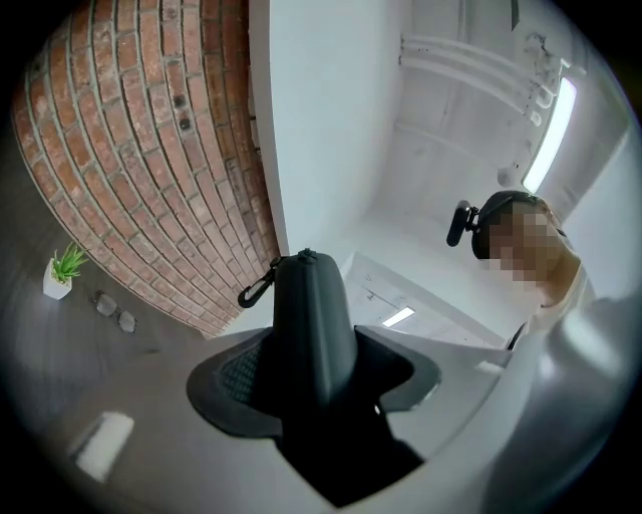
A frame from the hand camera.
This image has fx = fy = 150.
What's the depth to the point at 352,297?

160.8 in

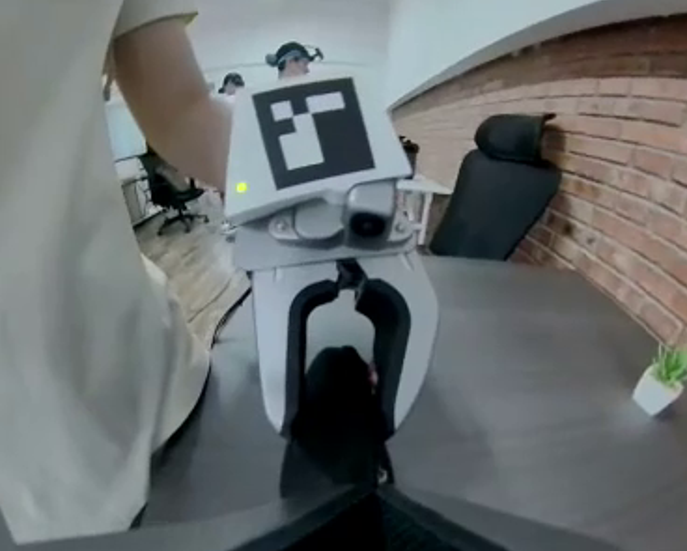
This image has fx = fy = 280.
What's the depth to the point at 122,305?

8.1 in

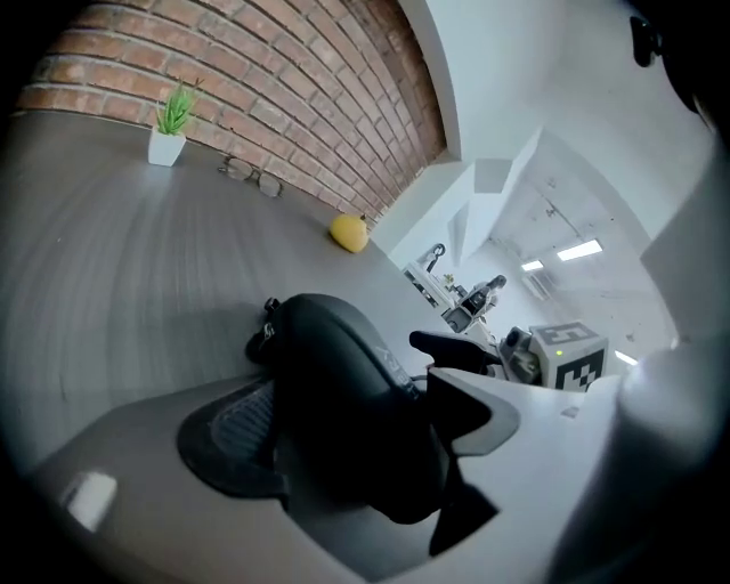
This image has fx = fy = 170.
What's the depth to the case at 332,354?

3.8 in

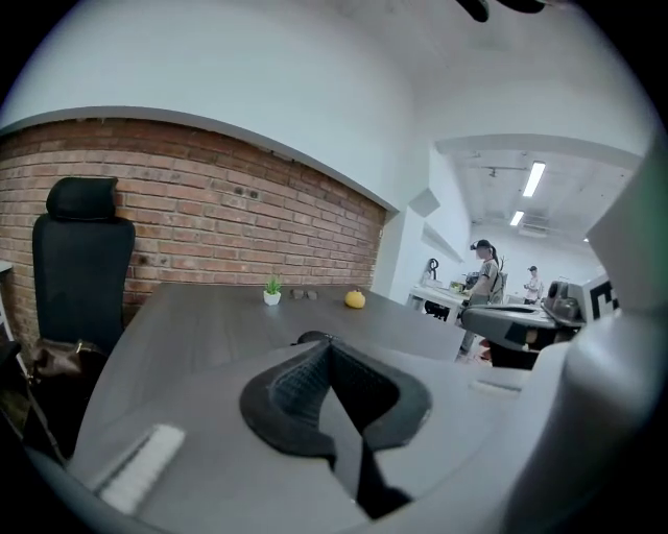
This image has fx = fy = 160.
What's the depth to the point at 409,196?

44.9 in

